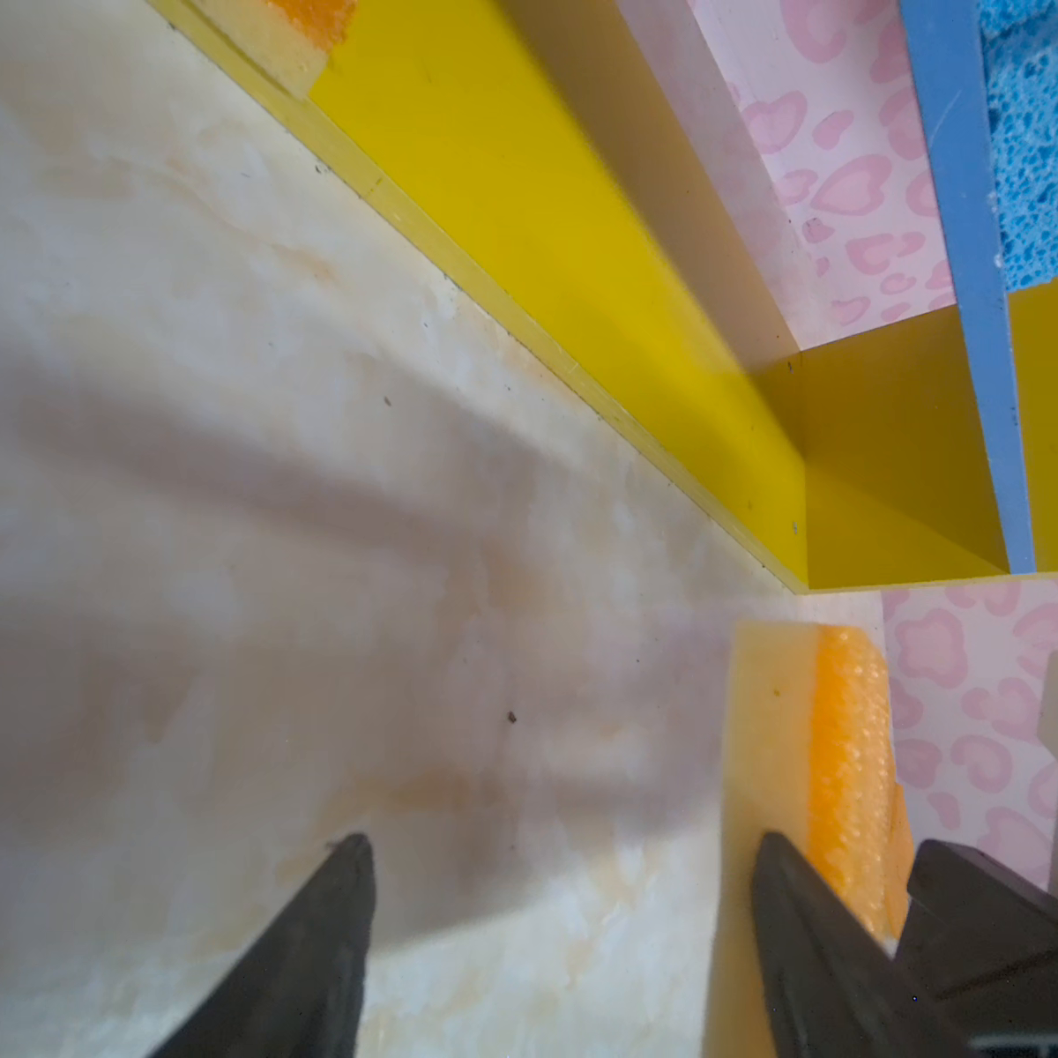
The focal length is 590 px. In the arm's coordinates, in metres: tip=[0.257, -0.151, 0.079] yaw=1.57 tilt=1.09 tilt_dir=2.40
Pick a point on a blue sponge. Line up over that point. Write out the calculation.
Blue sponge: pixel (1025, 53)
Going straight down, the gripper lands at: (302, 816)
Gap right in the picture ≈ 0.053 m
Gap up in the picture ≈ 0.145 m
Picture right, in the arm's axes = (cos(yaw), sin(yaw)) = (cos(1.57), sin(1.57)) = (0.001, 1.000)
Picture up, in the arm's axes = (-sin(yaw), cos(yaw)) = (-1.000, 0.001)
Move = gap right × picture right + gap up × picture up = 0.053 × (0.001, 1.000) + 0.145 × (-1.000, 0.001) = (-0.145, 0.053) m
Goal = tip + move = (0.257, -0.151) + (-0.145, 0.053) = (0.112, -0.098) m
Length of the move = √((-0.145)² + 0.053²) = 0.154 m
Lined up already (within 0.02 m)? 0.154 ≥ 0.02, so no
